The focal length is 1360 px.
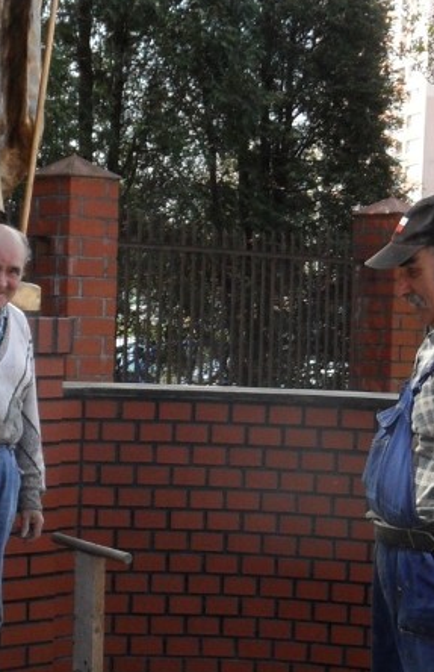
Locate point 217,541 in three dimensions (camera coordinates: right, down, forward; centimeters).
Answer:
(0, 85, 564)

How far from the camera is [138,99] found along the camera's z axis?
68.9 ft

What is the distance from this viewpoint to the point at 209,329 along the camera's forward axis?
1029 centimetres

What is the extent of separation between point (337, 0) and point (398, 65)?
1.72 meters

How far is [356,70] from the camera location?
73.3ft

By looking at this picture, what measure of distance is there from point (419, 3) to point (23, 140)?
1996cm

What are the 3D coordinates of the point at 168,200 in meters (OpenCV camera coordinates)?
(-0.75, -2.08, 20.84)

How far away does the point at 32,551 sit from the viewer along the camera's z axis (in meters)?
5.26

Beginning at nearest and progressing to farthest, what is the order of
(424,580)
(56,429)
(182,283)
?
1. (424,580)
2. (56,429)
3. (182,283)

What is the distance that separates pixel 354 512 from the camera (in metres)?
5.58

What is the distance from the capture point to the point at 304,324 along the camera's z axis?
1100 cm

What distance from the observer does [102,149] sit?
20.4 meters

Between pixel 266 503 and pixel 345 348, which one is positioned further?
pixel 345 348

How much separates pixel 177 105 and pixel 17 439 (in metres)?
17.2

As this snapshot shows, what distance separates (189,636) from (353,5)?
18.3 m

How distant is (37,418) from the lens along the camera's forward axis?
14.5ft

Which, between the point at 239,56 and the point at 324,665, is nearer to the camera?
the point at 324,665

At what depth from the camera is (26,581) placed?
5.25m

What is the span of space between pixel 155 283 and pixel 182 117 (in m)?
11.6

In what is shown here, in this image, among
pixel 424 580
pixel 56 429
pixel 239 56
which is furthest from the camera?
pixel 239 56

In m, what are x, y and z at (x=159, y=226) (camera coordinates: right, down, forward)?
(-0.41, -0.79, 9.74)

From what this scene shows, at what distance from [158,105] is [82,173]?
13.8 meters

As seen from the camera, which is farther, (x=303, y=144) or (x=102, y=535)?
(x=303, y=144)
